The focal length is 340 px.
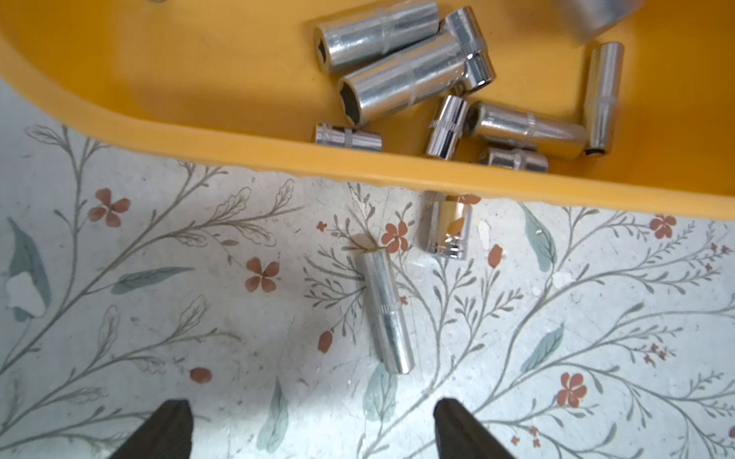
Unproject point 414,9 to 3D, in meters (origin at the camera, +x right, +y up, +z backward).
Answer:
(0.018, 0.081, -0.136)

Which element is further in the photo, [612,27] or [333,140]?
[612,27]

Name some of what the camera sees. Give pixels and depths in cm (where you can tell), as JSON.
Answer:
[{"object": "long screw", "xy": [386, 310], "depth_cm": 13.7}, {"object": "storage box", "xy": [226, 149]}, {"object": "stubby screw", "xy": [449, 225], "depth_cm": 14.9}, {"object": "tabletop", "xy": [112, 344], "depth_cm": 11.3}]

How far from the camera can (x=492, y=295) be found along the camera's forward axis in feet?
0.504

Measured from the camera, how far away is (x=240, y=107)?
5.01 inches

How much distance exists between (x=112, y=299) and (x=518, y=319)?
16.4 cm

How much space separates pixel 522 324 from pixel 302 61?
5.48 inches

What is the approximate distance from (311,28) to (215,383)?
0.135 m

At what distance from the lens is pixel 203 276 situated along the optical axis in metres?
0.123

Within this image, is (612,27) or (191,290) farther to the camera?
(612,27)

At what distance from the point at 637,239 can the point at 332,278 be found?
14.4cm

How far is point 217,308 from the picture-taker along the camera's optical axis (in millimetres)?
124

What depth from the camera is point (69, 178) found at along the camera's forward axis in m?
0.111

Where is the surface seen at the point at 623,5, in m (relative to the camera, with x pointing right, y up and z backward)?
(0.113, 0.094, -0.169)

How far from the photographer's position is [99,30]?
11.1cm

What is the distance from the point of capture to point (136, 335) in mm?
116

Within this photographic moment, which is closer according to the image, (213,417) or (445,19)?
(213,417)

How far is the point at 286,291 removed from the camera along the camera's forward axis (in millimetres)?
131
